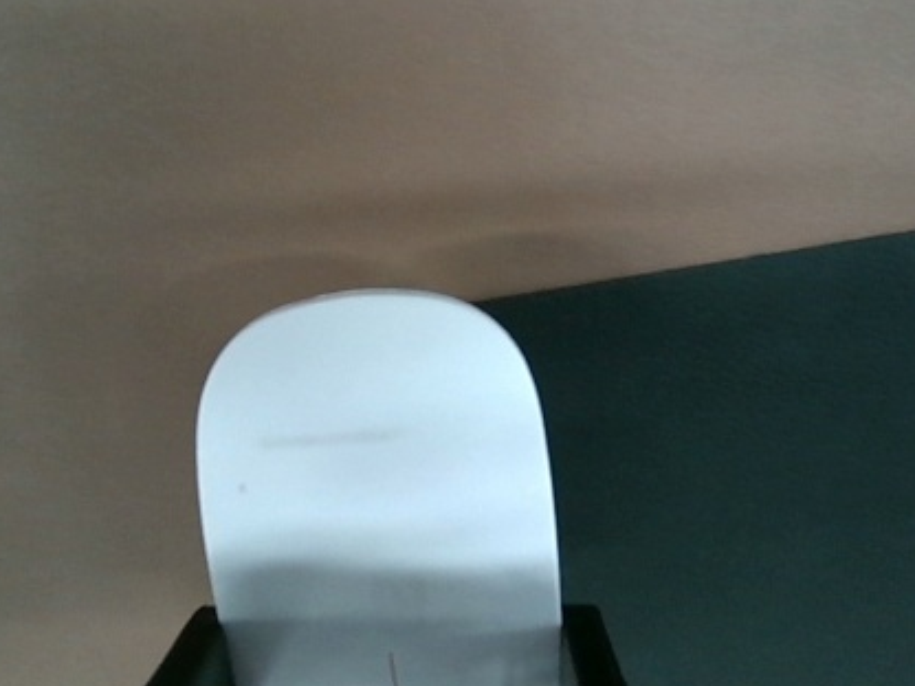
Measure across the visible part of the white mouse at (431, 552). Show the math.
Physical size: about 6.0 cm
Opposite edges: (212, 580), (557, 537)
Size in pixels = sqrt((557 - 212)^2 + (580 - 537)^2) = 348 px
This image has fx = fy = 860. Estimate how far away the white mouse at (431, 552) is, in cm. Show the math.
Distance = focal length * physical size / size in pixels = 860 * 6.0 / 348 = 14.8 cm
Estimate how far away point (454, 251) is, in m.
0.179
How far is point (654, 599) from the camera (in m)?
0.214
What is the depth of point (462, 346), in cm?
14.2
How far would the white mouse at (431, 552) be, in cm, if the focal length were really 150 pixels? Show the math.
Distance = focal length * physical size / size in pixels = 150 * 6.0 / 348 = 2.6 cm
